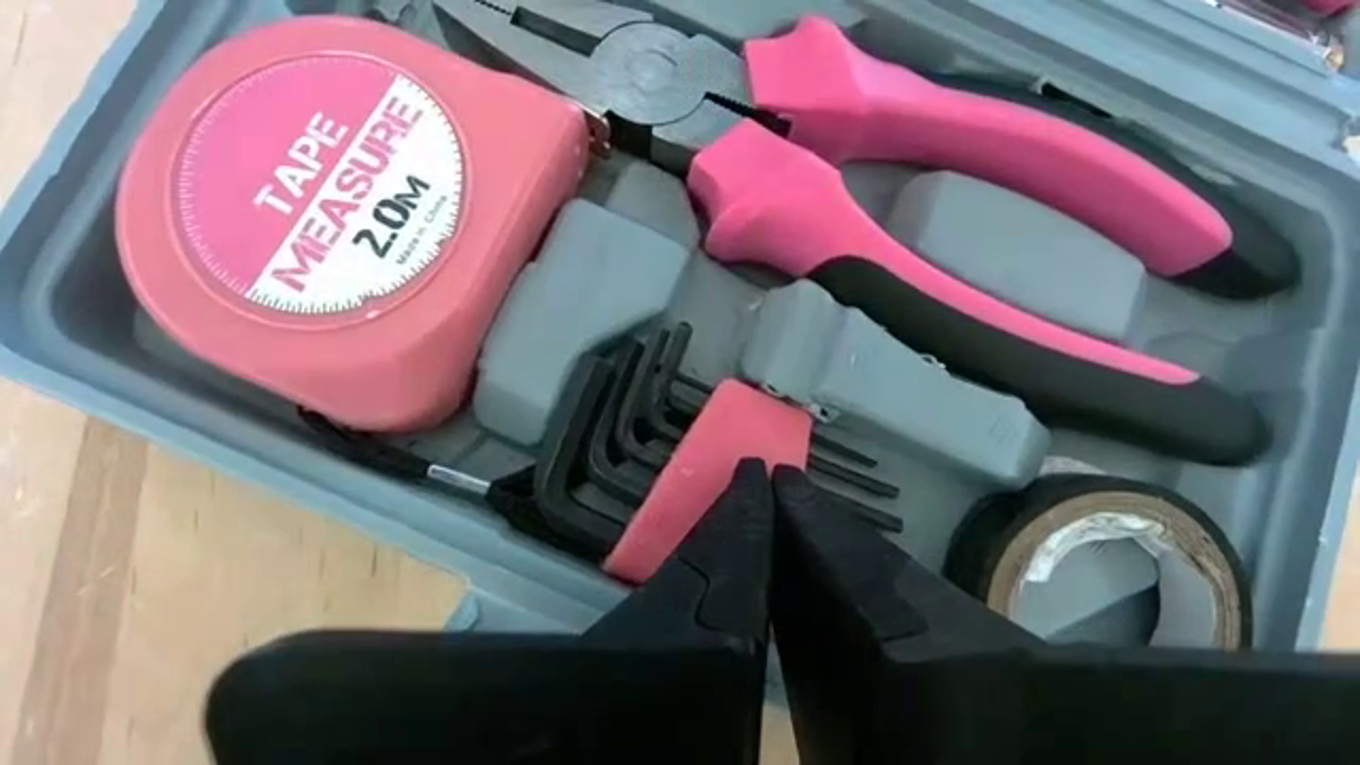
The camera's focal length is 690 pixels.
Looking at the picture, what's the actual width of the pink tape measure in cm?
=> about 5.5cm
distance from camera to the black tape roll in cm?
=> about 10.3cm
